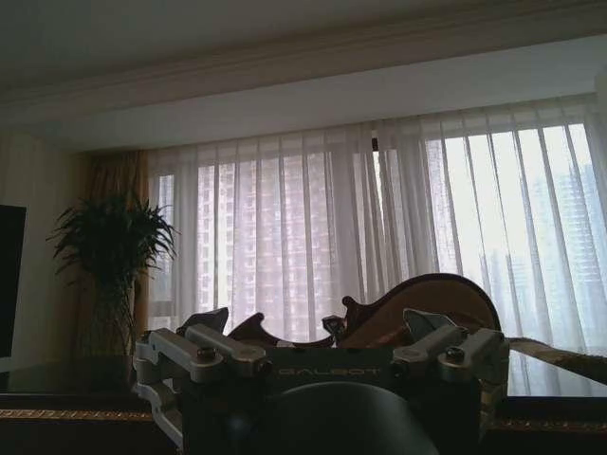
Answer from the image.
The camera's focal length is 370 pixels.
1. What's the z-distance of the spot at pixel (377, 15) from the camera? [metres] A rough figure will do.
2.00 m or so.
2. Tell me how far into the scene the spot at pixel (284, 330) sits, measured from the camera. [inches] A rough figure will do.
Maybe 109 in.
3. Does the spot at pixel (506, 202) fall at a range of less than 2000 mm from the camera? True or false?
false
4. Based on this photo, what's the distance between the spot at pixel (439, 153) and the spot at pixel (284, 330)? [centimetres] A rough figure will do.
About 177 cm apart.
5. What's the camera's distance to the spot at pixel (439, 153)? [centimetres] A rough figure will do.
Maybe 280 cm.
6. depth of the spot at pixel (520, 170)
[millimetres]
It's about 2646 mm away.
